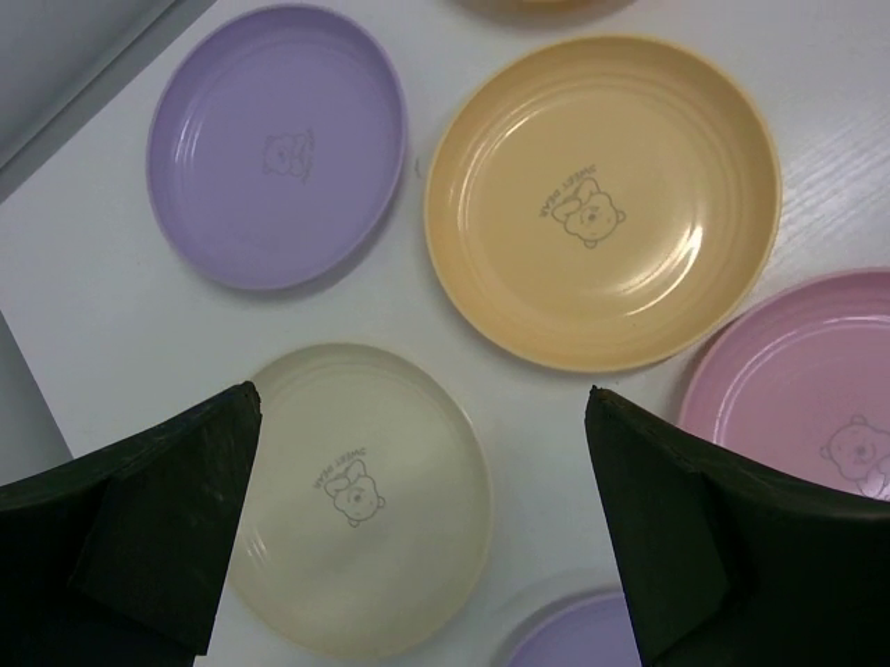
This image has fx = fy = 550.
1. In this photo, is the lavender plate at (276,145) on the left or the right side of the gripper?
Left.
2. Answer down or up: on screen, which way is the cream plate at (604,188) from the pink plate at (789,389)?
Up.
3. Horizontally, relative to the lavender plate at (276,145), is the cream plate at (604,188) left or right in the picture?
Right.
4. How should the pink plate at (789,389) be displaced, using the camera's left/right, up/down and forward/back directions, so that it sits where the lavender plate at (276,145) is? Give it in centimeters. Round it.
Left: 31 cm; up: 17 cm; forward: 9 cm.
